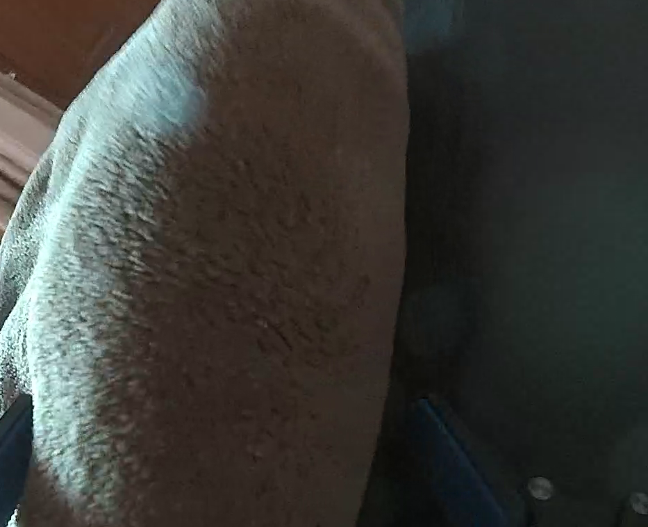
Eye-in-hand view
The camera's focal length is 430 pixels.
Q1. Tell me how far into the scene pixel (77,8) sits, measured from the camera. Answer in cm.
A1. around 115.2 centimeters

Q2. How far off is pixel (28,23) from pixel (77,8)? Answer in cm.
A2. around 21.4 centimeters

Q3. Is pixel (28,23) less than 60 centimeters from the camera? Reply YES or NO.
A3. NO

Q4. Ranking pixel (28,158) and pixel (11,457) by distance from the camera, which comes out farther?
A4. pixel (28,158)

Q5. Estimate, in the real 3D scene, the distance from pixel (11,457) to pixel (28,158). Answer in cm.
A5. around 99.8 centimeters

